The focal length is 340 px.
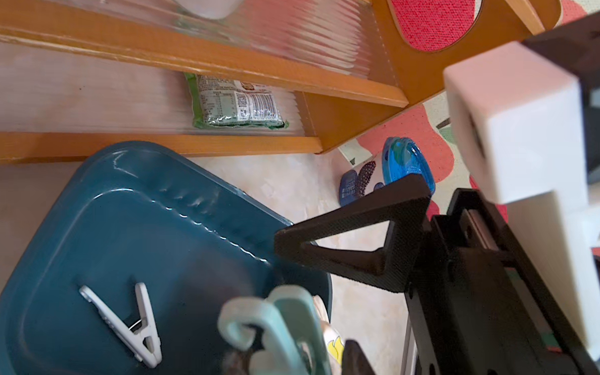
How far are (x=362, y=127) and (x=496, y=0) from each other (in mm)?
184

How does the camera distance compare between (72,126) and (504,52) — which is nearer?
(504,52)

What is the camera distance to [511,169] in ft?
0.276

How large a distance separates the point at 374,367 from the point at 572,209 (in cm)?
42.9

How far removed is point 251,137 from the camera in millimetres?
392

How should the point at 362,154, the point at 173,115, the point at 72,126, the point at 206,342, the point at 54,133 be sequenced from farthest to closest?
the point at 362,154
the point at 173,115
the point at 206,342
the point at 72,126
the point at 54,133

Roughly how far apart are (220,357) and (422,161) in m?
0.335

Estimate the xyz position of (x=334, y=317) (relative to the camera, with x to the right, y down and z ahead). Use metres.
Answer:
(0.042, 0.148, 0.429)

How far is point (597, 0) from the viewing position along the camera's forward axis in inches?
14.09

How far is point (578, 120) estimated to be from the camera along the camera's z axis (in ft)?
0.254

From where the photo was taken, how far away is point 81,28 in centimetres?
14.9

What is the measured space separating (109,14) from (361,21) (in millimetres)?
280

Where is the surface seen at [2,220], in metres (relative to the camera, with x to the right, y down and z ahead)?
(-0.206, 0.021, 0.236)

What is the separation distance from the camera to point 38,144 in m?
0.246

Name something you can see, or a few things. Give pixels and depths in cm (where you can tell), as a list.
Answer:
- blue tray (113, 234): 28.0 cm
- pale teal clothespin (290, 371)

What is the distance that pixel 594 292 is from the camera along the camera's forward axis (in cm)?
9.7

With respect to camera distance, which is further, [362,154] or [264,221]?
[362,154]

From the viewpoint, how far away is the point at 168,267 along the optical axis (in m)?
0.302
